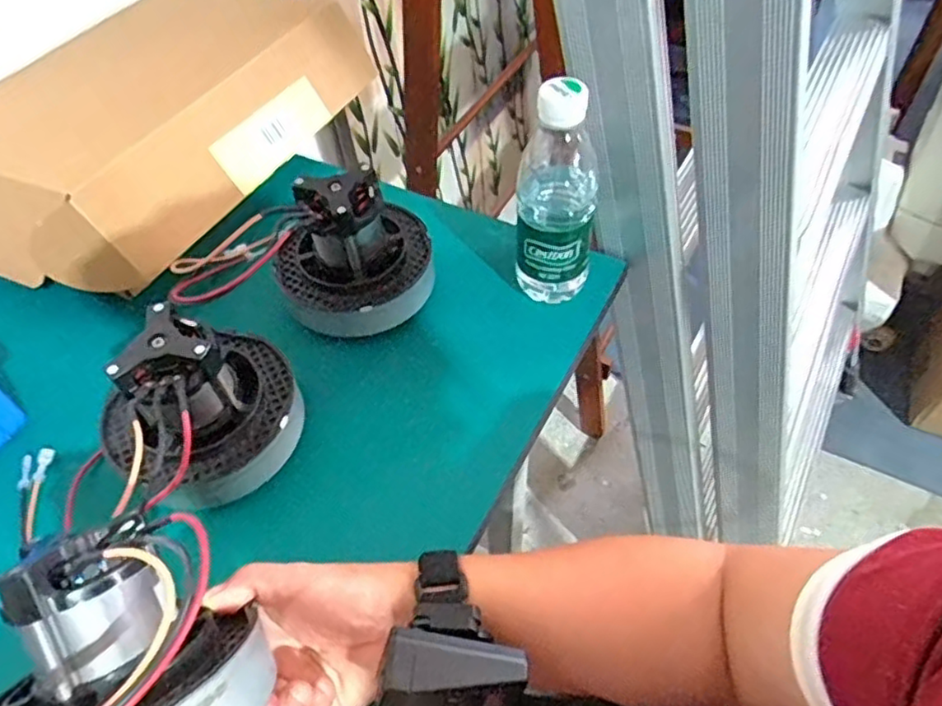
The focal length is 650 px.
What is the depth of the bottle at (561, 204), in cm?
48.3
